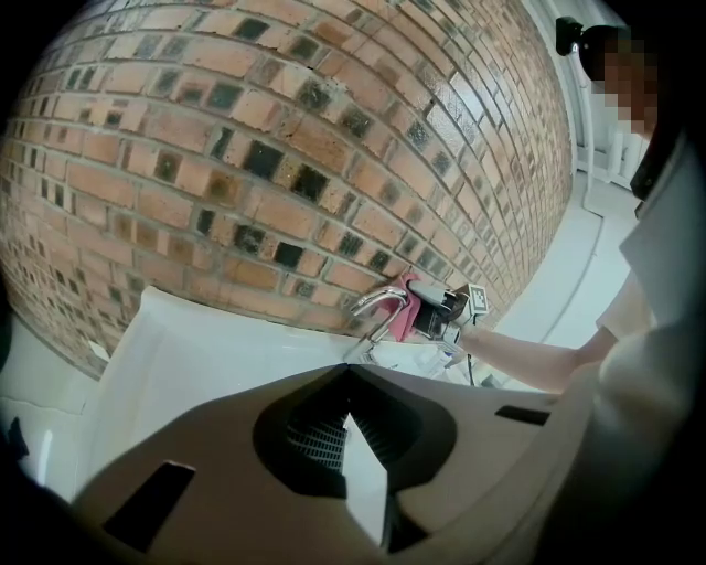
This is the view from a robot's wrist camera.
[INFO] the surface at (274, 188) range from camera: 21.9 centimetres.
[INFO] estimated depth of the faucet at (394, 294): 29.7 centimetres.
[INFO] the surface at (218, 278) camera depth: 26.0 centimetres.
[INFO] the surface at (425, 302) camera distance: 33.9 centimetres.
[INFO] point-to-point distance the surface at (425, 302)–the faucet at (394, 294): 9.4 centimetres.
